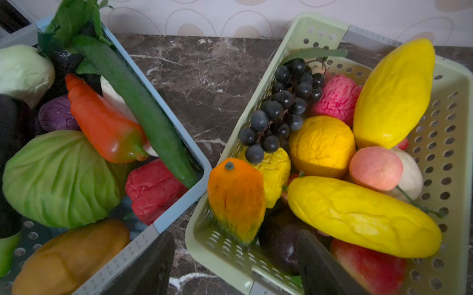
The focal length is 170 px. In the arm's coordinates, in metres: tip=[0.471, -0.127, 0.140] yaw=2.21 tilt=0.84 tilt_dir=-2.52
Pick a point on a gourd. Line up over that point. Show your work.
Gourd: pixel (236, 197)
Spot straight below the gripper: (232, 235)
Gap right in the picture ~ 0.003 m
Gap up in the picture ~ 0.025 m
Picture right, in the arm's axes = (cos(yaw), sin(yaw)) = (cos(2.21), sin(2.21)) = (-0.597, 0.803)
Picture up, in the arm's axes = (-sin(yaw), cos(yaw)) = (-0.803, -0.597)
Move = gap right * picture right + gap up * picture up = 0.003 * (-0.597, 0.803) + 0.025 * (-0.803, -0.597) = (-0.022, -0.013) m
Goal = tip + move = (0.471, -0.127) + (-0.022, -0.013) = (0.449, -0.140) m
Distance to move = sqrt((-0.022)**2 + (-0.013)**2) = 0.026 m
Lined up before the move (within 0.02 m)? 0.026 >= 0.02, so no
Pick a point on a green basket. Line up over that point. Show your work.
Green basket: pixel (212, 245)
Spot straight below the gripper: (232, 235)
Gap right in the picture ~ -0.017 m
Gap up in the picture ~ -0.007 m
Picture right, in the arm's axes = (cos(yaw), sin(yaw)) = (cos(2.21), sin(2.21)) = (-0.597, 0.803)
Picture up, in the arm's axes = (-sin(yaw), cos(yaw)) = (-0.803, -0.597)
Move = gap right * picture right + gap up * picture up = -0.017 * (-0.597, 0.803) + (-0.007) * (-0.803, -0.597) = (0.016, -0.009) m
Goal = tip + move = (0.471, -0.127) + (0.016, -0.009) = (0.487, -0.136) m
Distance to move = sqrt(0.016**2 + (-0.009)**2) = 0.018 m
Lined up before the move (within 0.02 m)? 0.018 < 0.02, so yes
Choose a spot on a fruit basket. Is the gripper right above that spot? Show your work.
Fruit basket: pixel (317, 27)
Spot straight below the gripper: (232, 235)
Gap right in the picture ~ 0.115 m
Gap up in the picture ~ 0.231 m
Picture right, in the arm's axes = (cos(yaw), sin(yaw)) = (cos(2.21), sin(2.21)) = (-0.597, 0.803)
Picture up, in the arm's axes = (-sin(yaw), cos(yaw)) = (-0.803, -0.597)
Move = gap right * picture right + gap up * picture up = 0.115 * (-0.597, 0.803) + 0.231 * (-0.803, -0.597) = (-0.254, -0.046) m
Goal = tip + move = (0.471, -0.127) + (-0.254, -0.046) = (0.217, -0.173) m
Distance to move = sqrt((-0.254)**2 + (-0.046)**2) = 0.258 m
Lined up (within 0.02 m)? 0.258 >= 0.02, so no
